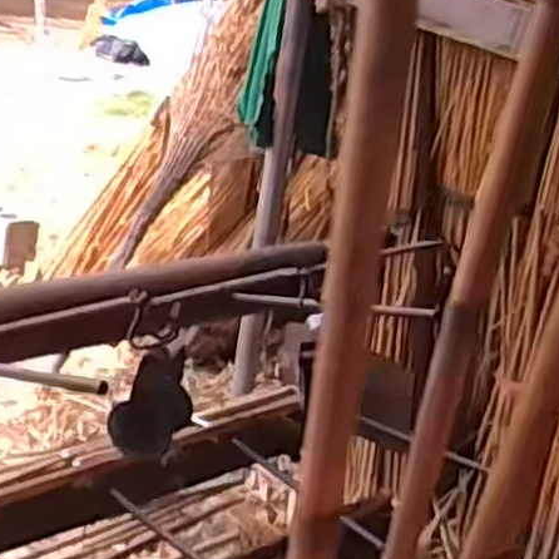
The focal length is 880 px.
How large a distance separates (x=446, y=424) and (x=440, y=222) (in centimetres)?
49.8

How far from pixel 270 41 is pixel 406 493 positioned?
117.1 cm

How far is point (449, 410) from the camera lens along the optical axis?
214.5cm

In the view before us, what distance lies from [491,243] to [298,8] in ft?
2.269

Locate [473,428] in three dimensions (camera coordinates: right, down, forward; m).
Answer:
(0.457, 0.351, 2.110)

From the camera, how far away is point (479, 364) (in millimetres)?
2063

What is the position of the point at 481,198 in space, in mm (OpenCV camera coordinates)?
(438, -176, 1931)

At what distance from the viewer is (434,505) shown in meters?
2.149

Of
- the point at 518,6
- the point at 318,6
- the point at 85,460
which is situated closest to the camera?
the point at 85,460

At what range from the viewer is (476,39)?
1832mm

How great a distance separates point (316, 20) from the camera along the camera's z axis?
203.6 cm

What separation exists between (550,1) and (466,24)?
192mm

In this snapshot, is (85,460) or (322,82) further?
(322,82)

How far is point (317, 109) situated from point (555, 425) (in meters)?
0.912

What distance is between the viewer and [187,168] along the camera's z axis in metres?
2.637

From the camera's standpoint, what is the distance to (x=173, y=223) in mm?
2872

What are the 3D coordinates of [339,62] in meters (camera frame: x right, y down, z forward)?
(0.141, -0.517, 2.092)

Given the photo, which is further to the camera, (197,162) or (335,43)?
(197,162)

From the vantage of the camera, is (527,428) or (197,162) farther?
(197,162)

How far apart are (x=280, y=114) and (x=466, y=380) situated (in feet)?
2.596

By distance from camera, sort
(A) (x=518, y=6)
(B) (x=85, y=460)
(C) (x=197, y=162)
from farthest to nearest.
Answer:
(C) (x=197, y=162), (A) (x=518, y=6), (B) (x=85, y=460)

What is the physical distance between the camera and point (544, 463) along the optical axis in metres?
1.967

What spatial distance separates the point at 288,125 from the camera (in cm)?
220.5
